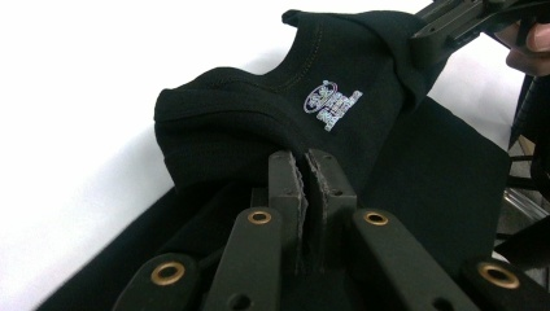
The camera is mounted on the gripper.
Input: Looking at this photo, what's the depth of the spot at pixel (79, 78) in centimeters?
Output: Approx. 19.7 cm.
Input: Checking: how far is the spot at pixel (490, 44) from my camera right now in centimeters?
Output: Approx. 41.6 cm.
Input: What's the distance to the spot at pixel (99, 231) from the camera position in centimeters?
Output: Approx. 15.3 cm.
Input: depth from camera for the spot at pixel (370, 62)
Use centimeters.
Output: Approx. 16.5 cm.
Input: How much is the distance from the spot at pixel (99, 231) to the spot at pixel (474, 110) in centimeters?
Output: Approx. 37.1 cm.
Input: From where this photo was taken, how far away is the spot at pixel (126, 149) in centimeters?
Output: Approx. 18.0 cm.
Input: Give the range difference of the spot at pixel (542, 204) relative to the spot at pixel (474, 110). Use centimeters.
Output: Approx. 92.9 cm.
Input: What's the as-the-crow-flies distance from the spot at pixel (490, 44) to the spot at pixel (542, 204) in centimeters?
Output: Approx. 126.3 cm.
